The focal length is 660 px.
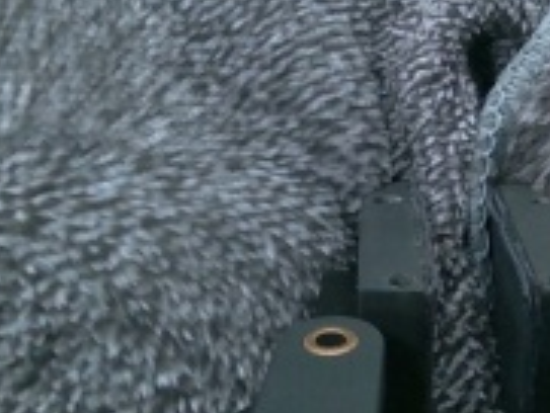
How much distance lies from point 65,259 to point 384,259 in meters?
0.048

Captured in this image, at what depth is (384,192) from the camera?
0.336ft

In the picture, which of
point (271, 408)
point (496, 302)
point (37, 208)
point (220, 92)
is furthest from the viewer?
point (220, 92)

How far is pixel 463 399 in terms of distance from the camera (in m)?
0.085

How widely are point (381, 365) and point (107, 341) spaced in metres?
0.048

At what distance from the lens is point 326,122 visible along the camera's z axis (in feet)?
0.416

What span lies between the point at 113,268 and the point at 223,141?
36mm

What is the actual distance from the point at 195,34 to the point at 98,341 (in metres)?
0.071

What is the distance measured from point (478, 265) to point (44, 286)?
0.062 m

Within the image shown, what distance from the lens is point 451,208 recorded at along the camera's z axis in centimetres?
10.0

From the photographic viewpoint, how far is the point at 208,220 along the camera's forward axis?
11.6cm

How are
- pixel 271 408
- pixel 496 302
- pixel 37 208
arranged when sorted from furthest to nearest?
pixel 37 208 > pixel 496 302 > pixel 271 408

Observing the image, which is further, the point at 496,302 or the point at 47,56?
the point at 47,56

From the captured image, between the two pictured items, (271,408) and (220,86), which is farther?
(220,86)

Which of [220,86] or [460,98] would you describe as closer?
[460,98]

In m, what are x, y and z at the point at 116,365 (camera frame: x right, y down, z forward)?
(-0.022, 0.023, 0.100)

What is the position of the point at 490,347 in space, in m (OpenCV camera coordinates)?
(0.030, 0.020, 0.088)

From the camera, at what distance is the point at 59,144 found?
123mm

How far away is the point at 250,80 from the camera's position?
0.446 ft

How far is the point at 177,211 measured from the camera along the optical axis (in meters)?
0.116

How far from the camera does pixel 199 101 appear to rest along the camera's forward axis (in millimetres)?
136

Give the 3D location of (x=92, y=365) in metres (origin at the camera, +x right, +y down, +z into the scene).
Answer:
(-0.025, 0.022, 0.099)

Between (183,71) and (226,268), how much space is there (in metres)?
0.049
